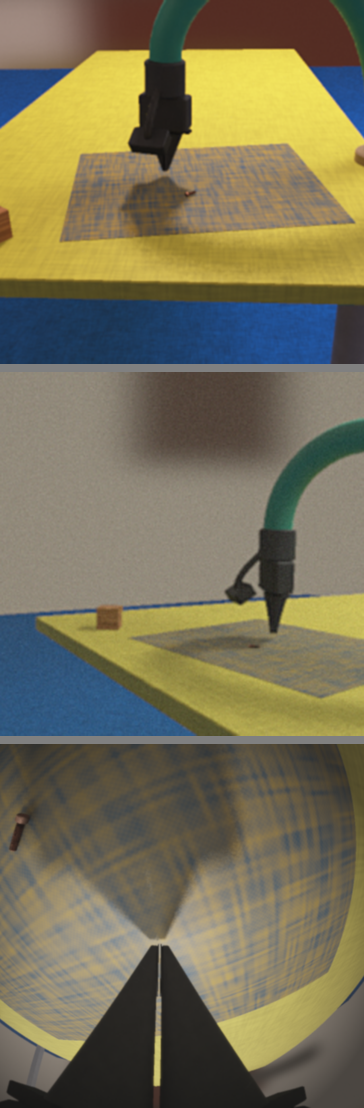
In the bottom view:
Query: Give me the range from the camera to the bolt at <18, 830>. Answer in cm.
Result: 4.5 cm.
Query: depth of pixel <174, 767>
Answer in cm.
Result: About 5.0 cm.
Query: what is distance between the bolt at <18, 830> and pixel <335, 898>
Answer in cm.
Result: I'd say 20.4 cm.
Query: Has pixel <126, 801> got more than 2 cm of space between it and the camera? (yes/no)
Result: Yes
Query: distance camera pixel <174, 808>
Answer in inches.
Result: Maybe 2.4 in.
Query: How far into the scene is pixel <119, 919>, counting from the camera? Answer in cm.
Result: Depth: 8.7 cm.
